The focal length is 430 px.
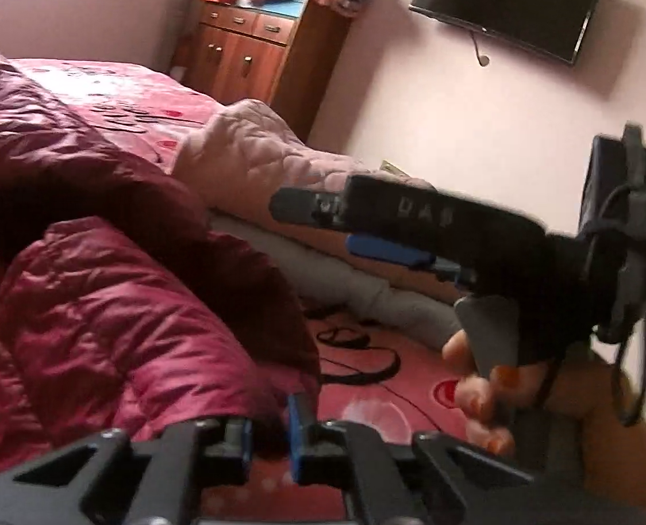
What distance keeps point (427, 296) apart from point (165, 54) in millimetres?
2470

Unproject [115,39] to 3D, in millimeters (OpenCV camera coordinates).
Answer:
(-1123, -1303, 2019)

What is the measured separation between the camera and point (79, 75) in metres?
0.86

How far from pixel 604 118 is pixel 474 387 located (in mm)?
1288

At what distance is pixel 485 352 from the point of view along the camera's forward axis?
209 millimetres

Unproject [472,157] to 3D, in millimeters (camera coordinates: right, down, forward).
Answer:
(520, -370, 1415)

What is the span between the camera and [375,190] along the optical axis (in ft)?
0.58

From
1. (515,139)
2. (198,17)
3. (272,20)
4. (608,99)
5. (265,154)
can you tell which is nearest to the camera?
(265,154)

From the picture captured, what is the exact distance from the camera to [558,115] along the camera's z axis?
3.886ft

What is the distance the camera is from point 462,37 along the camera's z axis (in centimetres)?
137.3

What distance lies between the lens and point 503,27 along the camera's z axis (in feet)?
3.89

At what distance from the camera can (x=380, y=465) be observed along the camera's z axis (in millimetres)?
79

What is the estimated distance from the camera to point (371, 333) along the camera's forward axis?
0.39 meters

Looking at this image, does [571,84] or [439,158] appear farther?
[439,158]

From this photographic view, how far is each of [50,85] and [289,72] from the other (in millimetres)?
1142

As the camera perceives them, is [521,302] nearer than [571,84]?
Yes

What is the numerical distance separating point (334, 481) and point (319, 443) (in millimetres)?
10

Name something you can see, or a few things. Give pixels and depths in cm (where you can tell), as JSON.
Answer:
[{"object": "black cord", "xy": [392, 367]}, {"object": "maroon puffer jacket", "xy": [96, 314]}, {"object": "wooden dresser", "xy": [263, 55], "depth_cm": 168.9}]
